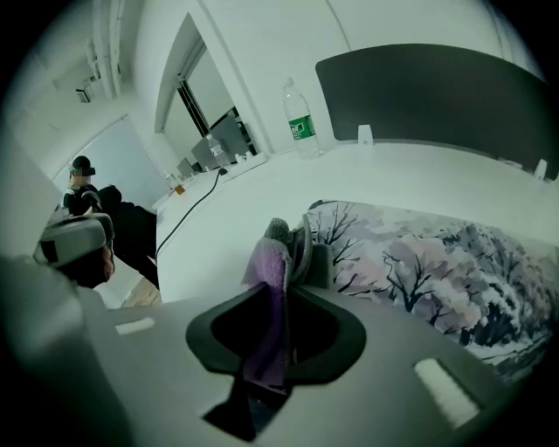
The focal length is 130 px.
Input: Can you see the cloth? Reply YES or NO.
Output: YES
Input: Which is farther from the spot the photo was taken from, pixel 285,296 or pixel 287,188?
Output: pixel 287,188
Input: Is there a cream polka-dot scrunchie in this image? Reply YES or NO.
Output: NO
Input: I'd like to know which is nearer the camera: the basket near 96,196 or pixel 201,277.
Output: no basket in this image
